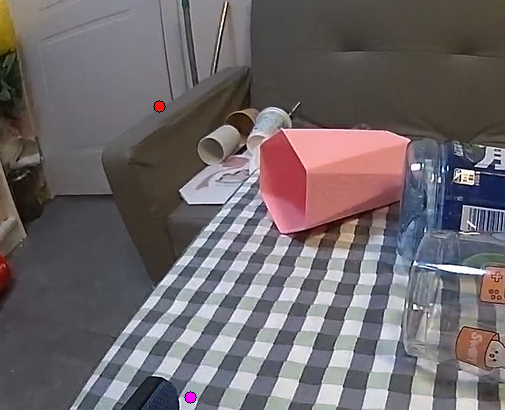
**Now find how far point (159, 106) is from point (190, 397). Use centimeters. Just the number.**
141.5

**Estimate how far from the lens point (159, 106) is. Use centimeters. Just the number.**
147.0

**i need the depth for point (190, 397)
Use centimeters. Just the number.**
16.5

